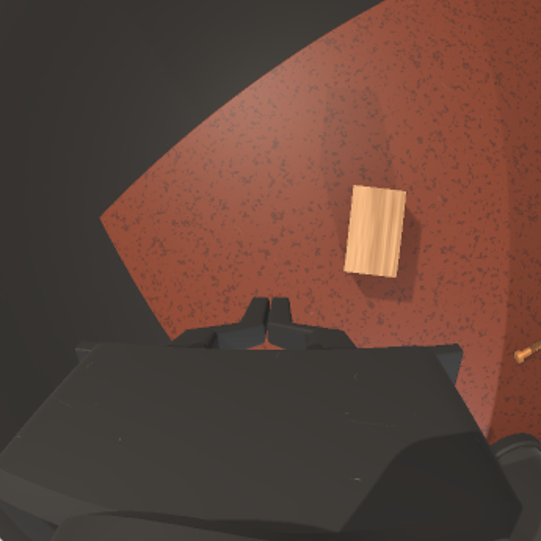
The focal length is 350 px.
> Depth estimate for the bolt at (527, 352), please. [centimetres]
about 26cm
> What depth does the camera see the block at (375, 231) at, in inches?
about 10in
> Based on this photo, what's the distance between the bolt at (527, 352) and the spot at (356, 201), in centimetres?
about 22cm
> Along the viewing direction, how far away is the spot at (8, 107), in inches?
about 51in
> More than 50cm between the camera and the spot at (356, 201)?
nope
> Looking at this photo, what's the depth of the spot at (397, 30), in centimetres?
about 26cm
